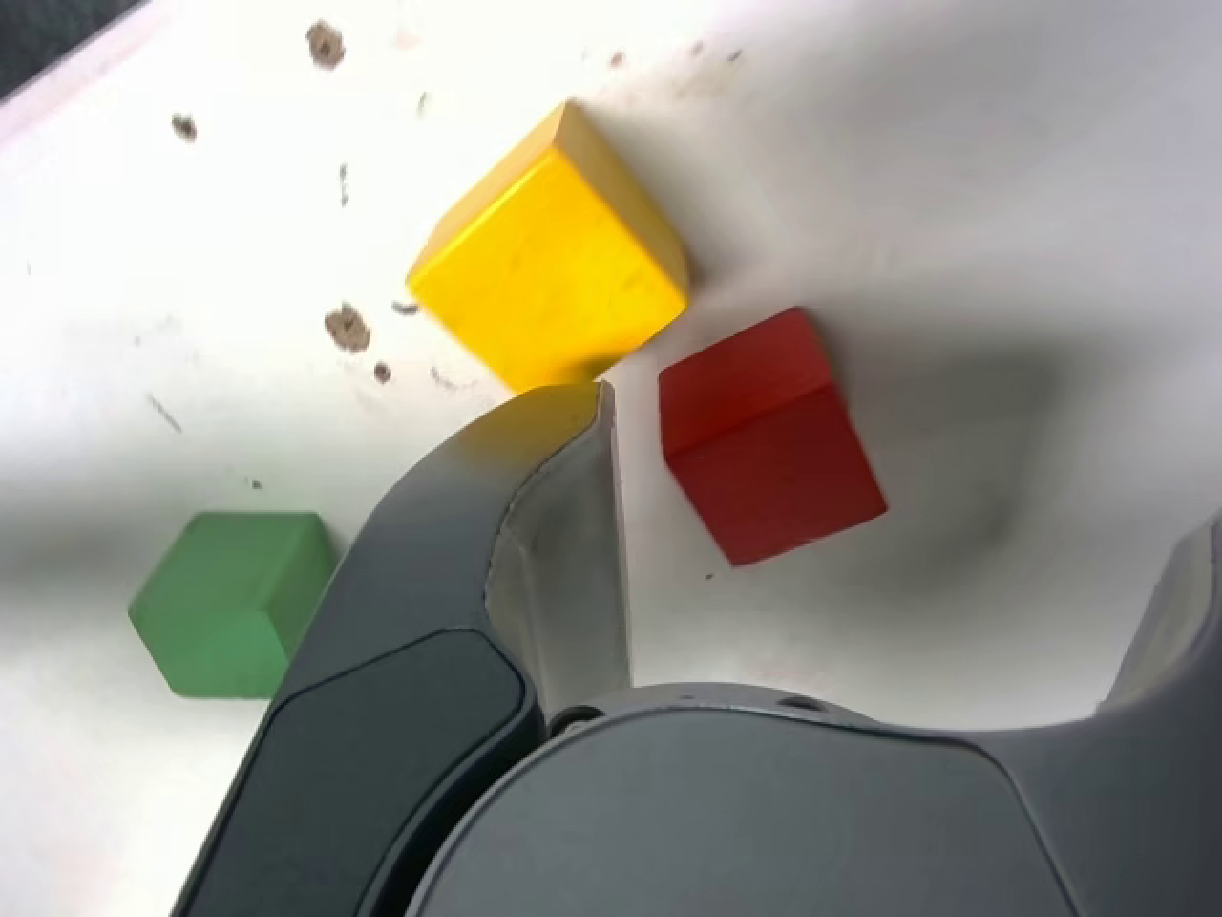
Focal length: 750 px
From which side of the photo should a sideways-moving cover start so that the yellow cube @ column 554, row 268 stays visible longer than the green cube @ column 222, row 612, right or left? left
Mirror the photo across its vertical centre line. From the yellow cube @ column 554, row 268, which way is the red cube @ column 760, row 449 now, left or right? left
Which direction would be a mistaken instruction for sliding from the red cube @ column 760, row 449 over to the green cube @ column 222, row 612 in this image, right or left? right
Which wording, closer to or farther from, turns 'the yellow cube @ column 554, row 268 is ___ the lens than the green cube @ column 222, row 612' into a correct statement? closer to
